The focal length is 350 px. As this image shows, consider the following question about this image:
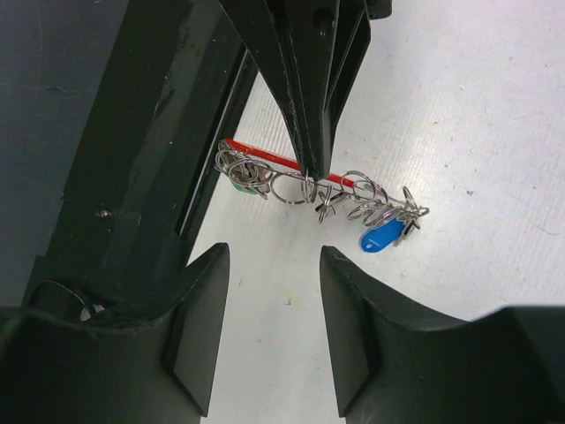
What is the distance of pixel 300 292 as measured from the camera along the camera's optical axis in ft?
1.065

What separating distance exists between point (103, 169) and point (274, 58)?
28.5 cm

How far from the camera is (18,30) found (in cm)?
38.1

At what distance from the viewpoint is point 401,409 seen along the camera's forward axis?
0.207ft

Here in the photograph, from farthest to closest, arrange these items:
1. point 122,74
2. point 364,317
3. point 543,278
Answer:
point 122,74, point 543,278, point 364,317

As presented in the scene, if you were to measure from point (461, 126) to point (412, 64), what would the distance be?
0.236 feet

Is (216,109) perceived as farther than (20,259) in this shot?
No

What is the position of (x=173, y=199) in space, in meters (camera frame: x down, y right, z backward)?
(-0.012, -0.107, -0.348)

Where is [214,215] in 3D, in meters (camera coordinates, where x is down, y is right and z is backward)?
(0.005, -0.064, -0.340)

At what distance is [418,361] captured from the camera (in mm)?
51

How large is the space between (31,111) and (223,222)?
25.0 cm

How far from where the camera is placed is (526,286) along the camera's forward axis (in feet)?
0.966

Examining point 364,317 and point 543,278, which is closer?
point 364,317

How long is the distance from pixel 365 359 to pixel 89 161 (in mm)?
369

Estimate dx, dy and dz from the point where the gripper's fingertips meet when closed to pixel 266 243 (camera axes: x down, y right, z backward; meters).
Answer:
(0.012, -0.011, -0.182)

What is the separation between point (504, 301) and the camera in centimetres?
29.7

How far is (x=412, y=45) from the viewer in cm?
31.6

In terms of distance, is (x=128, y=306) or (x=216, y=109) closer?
(x=128, y=306)

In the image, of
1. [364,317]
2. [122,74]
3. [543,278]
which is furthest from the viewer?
[122,74]

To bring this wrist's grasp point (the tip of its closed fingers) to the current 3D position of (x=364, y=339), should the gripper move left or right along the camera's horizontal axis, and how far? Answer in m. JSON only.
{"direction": "right", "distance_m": 0.022}

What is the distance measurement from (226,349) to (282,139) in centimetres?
20.9

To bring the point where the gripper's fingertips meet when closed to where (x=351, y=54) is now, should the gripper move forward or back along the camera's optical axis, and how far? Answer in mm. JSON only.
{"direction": "forward", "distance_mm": 25}

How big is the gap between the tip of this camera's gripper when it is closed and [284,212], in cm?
18.1

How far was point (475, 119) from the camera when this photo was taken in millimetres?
305

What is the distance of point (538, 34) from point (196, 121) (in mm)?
319

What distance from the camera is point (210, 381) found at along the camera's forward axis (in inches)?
4.58

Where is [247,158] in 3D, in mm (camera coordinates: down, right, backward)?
(-27, -17, -180)
